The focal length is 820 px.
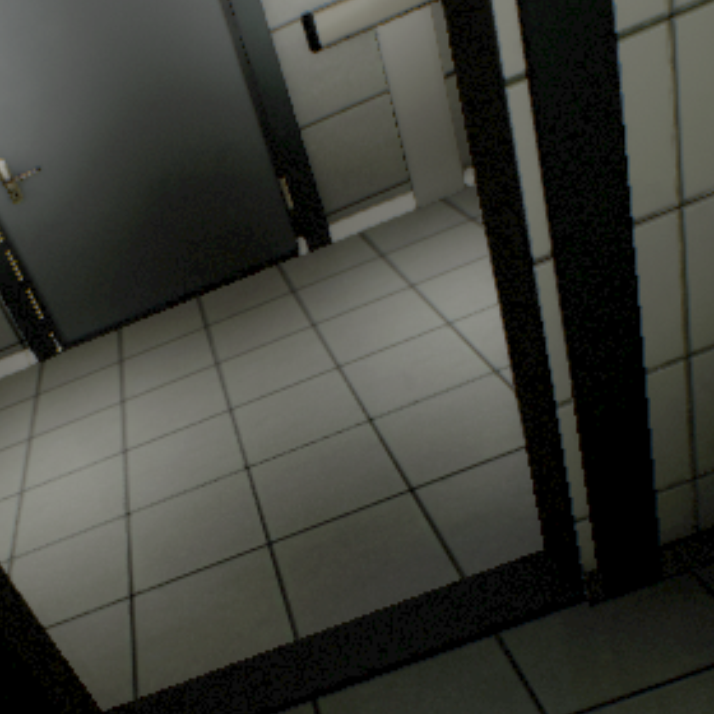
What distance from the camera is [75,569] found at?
280 centimetres

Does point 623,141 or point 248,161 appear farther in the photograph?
point 248,161

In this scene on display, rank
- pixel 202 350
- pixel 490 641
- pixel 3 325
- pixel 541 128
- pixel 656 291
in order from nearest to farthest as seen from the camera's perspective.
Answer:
pixel 541 128 < pixel 656 291 < pixel 490 641 < pixel 202 350 < pixel 3 325

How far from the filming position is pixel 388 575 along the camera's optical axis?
2.38 m

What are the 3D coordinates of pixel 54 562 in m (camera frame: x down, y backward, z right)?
(0.77, -2.87, -1.14)

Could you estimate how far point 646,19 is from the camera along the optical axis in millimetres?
1571

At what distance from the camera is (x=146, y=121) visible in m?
4.40

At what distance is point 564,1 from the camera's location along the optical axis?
150 centimetres

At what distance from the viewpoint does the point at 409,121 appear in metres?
4.79

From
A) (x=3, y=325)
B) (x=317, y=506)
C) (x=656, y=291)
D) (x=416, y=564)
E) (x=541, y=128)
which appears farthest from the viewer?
(x=3, y=325)

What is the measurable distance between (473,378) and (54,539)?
173 centimetres

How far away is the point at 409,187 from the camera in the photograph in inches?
195

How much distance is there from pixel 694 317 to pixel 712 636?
0.74m

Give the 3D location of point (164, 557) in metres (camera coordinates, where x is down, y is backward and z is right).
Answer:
(0.71, -2.73, -0.68)

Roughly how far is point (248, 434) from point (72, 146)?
2040mm

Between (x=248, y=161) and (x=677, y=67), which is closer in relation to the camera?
(x=677, y=67)

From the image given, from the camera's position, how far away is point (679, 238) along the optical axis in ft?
5.77

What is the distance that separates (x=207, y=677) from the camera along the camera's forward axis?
2144mm

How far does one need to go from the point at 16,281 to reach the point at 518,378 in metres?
3.43

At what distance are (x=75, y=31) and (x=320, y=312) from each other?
5.97 ft

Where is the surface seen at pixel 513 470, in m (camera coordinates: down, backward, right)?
(0.38, -2.66, 0.48)

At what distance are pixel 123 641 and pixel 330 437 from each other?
3.66 ft

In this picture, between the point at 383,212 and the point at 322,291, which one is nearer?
the point at 322,291
